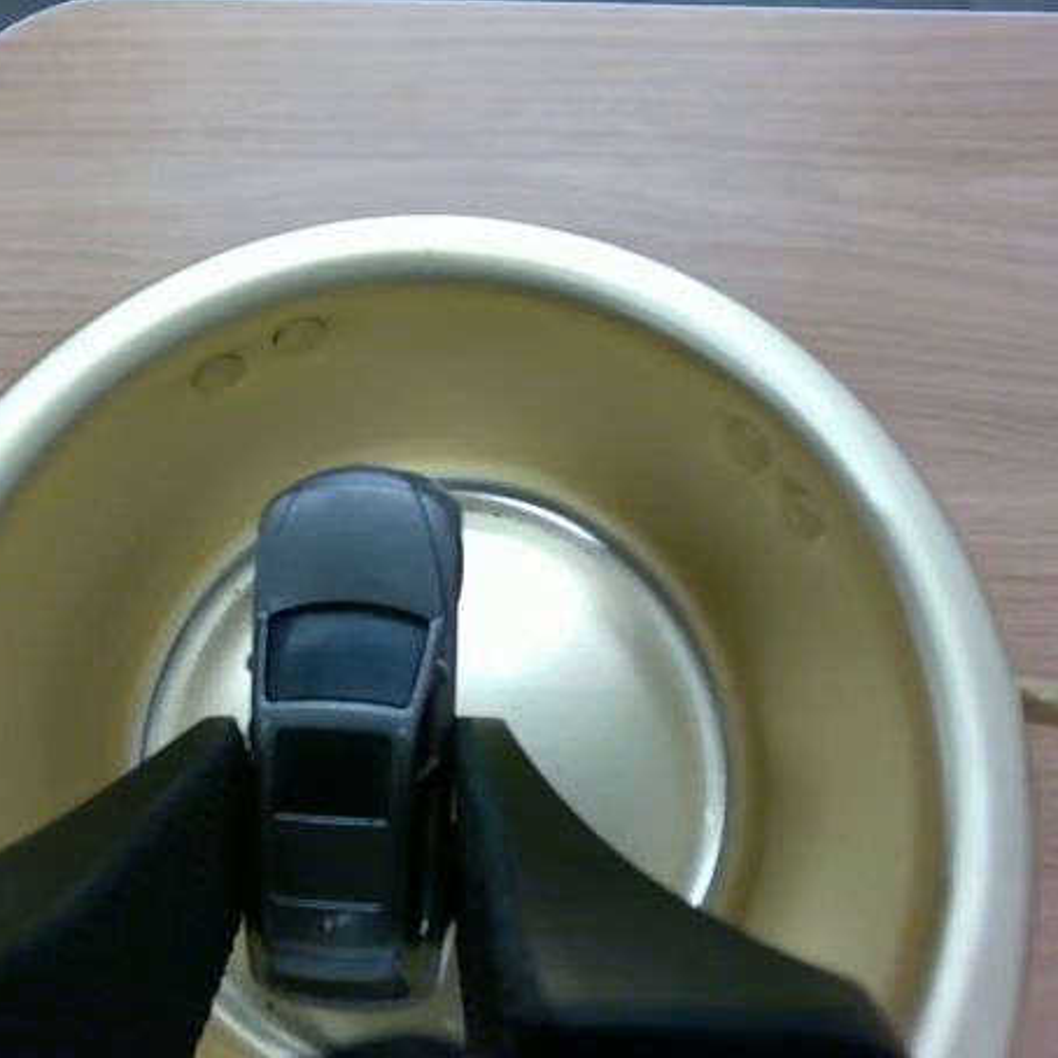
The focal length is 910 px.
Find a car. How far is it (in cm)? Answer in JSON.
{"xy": [357, 614], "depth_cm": 10.6}
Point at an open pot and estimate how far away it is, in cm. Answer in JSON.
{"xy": [879, 662], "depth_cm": 13.2}
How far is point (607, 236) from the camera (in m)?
0.23
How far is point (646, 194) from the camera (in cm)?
23.6
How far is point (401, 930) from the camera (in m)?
0.11
